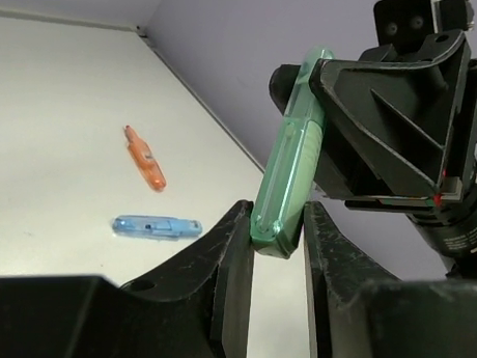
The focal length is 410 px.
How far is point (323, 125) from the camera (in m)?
0.154
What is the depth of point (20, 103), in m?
0.497
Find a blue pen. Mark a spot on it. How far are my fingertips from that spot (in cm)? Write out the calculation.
Where the fingertips would meet: pixel (279, 208), depth ≈ 14.9 cm
Blue pen: pixel (143, 226), depth ≈ 48.1 cm
Ahead = object depth − fingertip depth = 48.1 − 14.9 = 33.2 cm
Right of the fingertips ≈ -17.5 cm
Down from the fingertips ≈ 5.8 cm
Distance = √(ahead² + right² + down²) = √(33.2² + (-17.5)² + 5.8²) = 38.0 cm
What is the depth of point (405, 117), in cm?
17.8
